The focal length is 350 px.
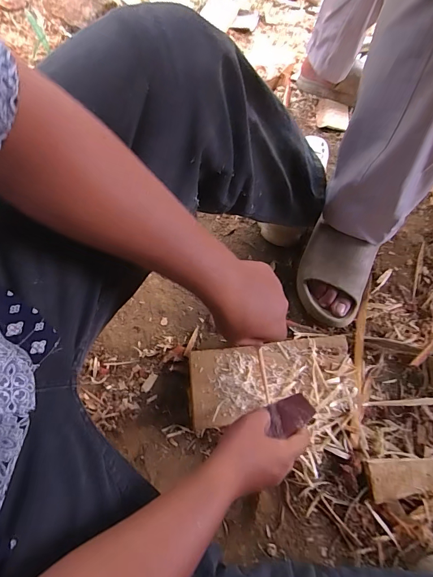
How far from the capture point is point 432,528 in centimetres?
57.1

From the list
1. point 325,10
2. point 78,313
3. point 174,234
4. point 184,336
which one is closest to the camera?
point 174,234

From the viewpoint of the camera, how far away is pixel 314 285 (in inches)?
25.67

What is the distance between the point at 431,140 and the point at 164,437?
0.572 metres

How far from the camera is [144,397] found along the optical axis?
1.959 feet

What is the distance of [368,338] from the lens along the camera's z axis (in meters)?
0.643

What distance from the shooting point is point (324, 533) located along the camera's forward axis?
0.569 metres

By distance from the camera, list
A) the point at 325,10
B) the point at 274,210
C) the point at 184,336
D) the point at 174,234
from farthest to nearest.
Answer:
the point at 325,10, the point at 184,336, the point at 274,210, the point at 174,234

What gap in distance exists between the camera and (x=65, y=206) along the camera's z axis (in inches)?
9.81

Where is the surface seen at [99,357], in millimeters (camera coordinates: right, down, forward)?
(-200, 118, 608)

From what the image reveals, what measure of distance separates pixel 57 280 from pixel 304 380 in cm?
41.8

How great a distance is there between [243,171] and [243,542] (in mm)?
553

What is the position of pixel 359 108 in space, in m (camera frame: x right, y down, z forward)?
(0.202, -0.254, 0.501)

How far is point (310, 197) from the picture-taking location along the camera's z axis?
1.970 feet

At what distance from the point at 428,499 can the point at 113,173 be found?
68.9cm

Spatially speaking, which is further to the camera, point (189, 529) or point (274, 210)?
point (274, 210)

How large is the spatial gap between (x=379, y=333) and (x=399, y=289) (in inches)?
4.58

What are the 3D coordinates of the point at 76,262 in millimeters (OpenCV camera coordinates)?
(-127, -23, 321)

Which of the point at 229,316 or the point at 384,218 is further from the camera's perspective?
the point at 384,218

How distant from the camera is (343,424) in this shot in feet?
2.010

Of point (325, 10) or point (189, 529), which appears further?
point (325, 10)

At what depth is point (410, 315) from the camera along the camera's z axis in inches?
27.20

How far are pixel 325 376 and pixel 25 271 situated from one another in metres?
0.468
